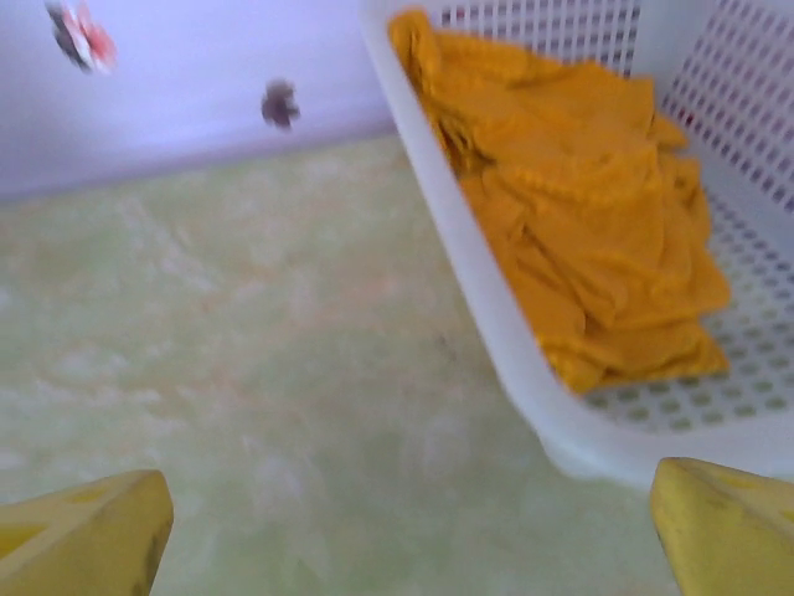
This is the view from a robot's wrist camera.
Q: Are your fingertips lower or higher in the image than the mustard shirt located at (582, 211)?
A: lower
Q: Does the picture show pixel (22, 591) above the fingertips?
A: no
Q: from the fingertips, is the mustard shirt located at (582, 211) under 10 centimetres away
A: no
